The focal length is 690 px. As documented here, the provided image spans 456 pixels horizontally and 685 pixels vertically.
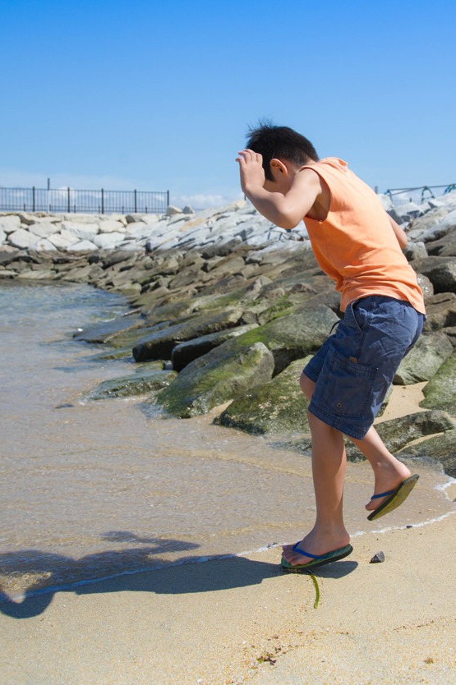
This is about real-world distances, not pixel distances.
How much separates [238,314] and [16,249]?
25982mm

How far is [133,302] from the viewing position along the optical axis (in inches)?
745

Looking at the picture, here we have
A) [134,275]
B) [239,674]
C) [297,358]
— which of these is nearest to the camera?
[239,674]

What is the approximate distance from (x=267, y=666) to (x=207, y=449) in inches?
113

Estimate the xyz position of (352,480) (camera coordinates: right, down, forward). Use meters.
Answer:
(0.68, 0.76, 3.77)

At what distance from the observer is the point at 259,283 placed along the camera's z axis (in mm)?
11294

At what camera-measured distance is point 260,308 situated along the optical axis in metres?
8.61

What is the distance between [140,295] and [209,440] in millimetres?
16320

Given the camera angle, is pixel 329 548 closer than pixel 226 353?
Yes

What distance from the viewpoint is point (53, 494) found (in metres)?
3.81

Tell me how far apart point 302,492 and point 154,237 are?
2888cm

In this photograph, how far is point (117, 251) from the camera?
100 feet

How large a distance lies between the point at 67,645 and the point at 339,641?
0.79 metres

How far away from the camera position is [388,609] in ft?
7.06

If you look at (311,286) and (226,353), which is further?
(311,286)

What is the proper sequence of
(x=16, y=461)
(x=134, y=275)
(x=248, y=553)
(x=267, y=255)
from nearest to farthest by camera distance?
(x=248, y=553), (x=16, y=461), (x=267, y=255), (x=134, y=275)

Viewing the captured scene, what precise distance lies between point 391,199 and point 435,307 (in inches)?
604

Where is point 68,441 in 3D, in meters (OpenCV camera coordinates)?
(-1.16, 0.72, 5.07)

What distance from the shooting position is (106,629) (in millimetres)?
2117

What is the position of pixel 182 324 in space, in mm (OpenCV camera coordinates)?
(-598, -235, 9213)

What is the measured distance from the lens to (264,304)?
8.88m

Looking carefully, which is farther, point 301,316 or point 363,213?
point 301,316

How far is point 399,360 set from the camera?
2.38 m
